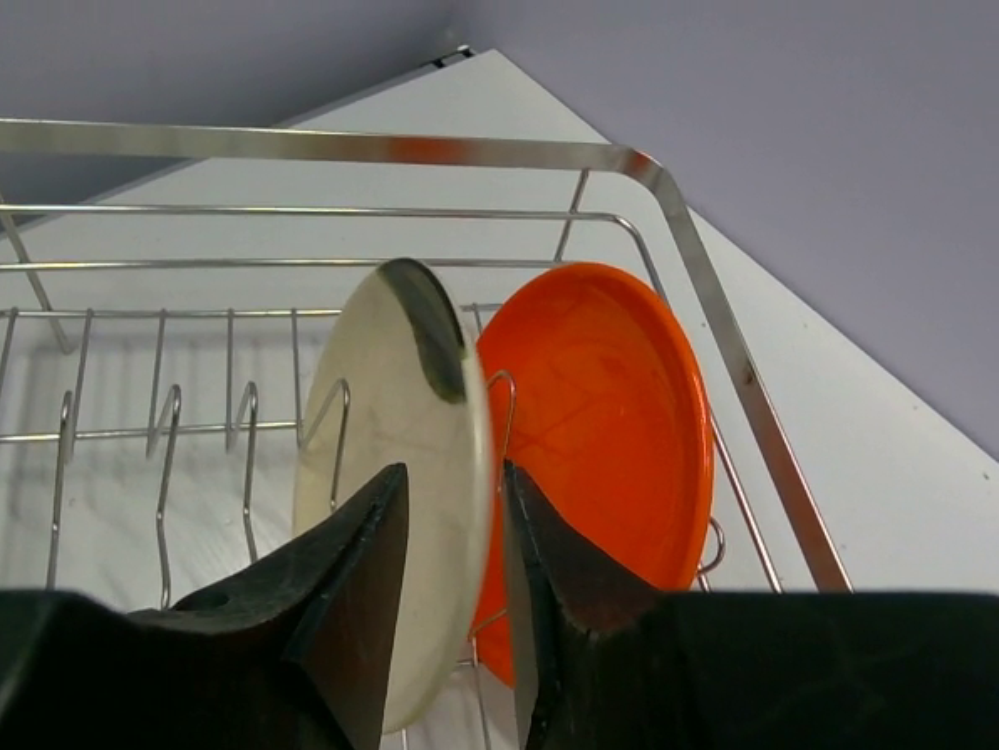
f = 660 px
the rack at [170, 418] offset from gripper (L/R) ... left by 13.7 cm
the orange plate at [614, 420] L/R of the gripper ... right
